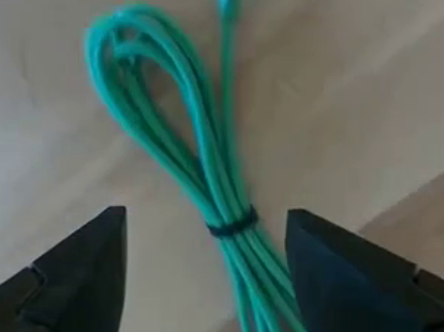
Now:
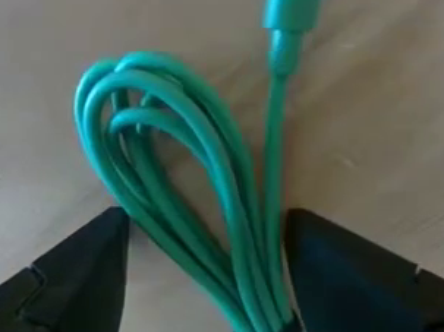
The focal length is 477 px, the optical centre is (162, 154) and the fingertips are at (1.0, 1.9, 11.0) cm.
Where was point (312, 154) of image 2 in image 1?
[260, 81]
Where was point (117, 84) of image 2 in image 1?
[117, 25]
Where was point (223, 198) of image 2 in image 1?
[195, 117]
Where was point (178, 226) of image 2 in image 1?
[165, 140]
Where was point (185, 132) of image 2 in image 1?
[167, 62]
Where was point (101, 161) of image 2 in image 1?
[106, 89]
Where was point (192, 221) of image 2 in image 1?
[175, 137]
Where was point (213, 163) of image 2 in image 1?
[188, 89]
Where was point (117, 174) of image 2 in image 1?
[120, 94]
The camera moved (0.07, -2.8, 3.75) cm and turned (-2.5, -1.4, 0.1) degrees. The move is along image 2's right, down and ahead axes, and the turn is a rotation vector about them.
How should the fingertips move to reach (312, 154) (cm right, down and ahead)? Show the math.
Same point in image 1: (260, 81)
Lens distortion: small
Corrected for the turn = (260, 81) rotated by (2.5, 1.4, -0.1) degrees = (273, 59)
Shift in y = 59 - 154 = -95 px
Pixels from centre = 59 - 154 = -95 px
Depth = (focal length * move down - pixels from centre * move ahead) / shift = (477 * (-2.8) - (-95) * 3.75) / (-95) = (-1335.6 - (-356.25)) / (-95) = -979.35 / (-95) = 10.3 cm
Right of the camera = (x - centre x) * depth / focal length = (312 - 162) * 10.3 / 477 = 3.2 cm
Down from the camera = (y - centre y) * depth / focal length = (154 - 154) * 10.3 / 477 = 0.0 cm
Offset = (right, down, depth) - fingertips = (3.2, 0.0, 10.3) - (1.0, 1.9, 11.0) = (2.2, -1.9, -0.7) cm
Between the fingers? no
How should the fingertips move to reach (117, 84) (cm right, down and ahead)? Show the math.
Same point in image 1: (117, 25)
Lens distortion: small
Corrected for the turn = (117, 25) rotated by (2.5, 1.4, -0.1) degrees = (128, 3)
Shift in y = 3 - 84 = -81 px
Pixels from centre = 3 - 154 = -151 px
Depth = (focal length * move down - pixels from centre * move ahead) / shift = (477 * (-2.8) - (-151) * 3.75) / (-81) = (-1335.6 - (-566.25)) / (-81) = -769.35 / (-81) = 9.5 cm
Right of the camera = (x - centre x) * depth / focal length = (117 - 162) * 9.5 / 477 = -0.9 cm
Down from the camera = (y - centre y) * depth / focal length = (84 - 154) * 9.5 / 477 = -1.4 cm
Offset = (right, down, depth) - fingertips = (-0.9, -1.4, 9.5) - (1.0, 1.9, 11.0) = (-1.9, -3.3, -1.5) cm
Between the fingers? no
